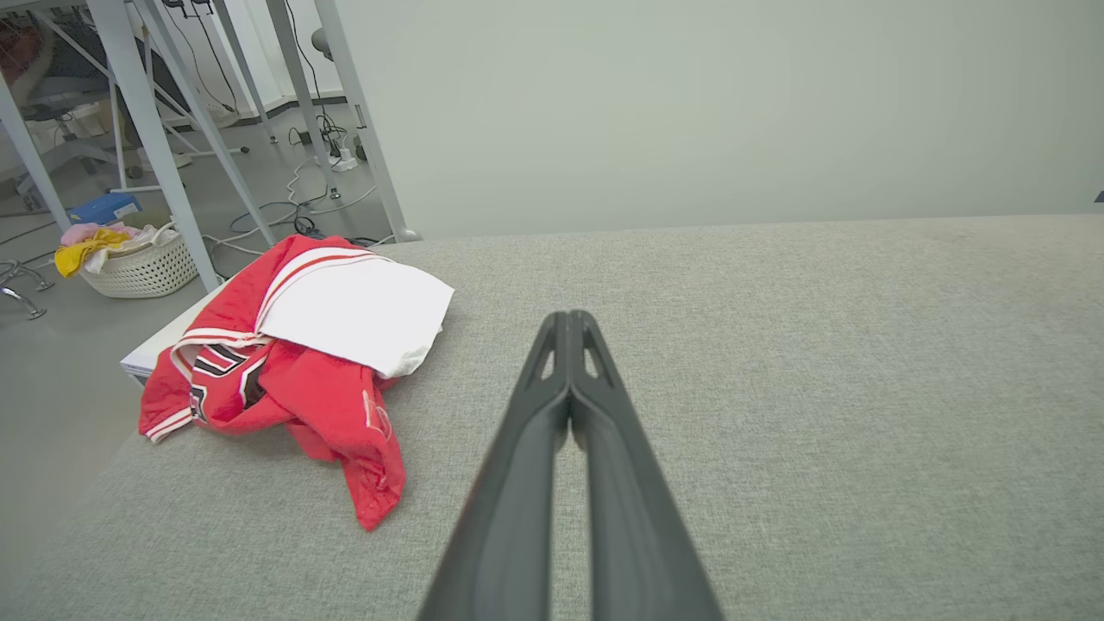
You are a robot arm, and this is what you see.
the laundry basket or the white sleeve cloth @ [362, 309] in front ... white sleeve cloth
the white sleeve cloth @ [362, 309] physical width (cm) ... 10.2
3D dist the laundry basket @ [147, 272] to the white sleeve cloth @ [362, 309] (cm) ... 118.3
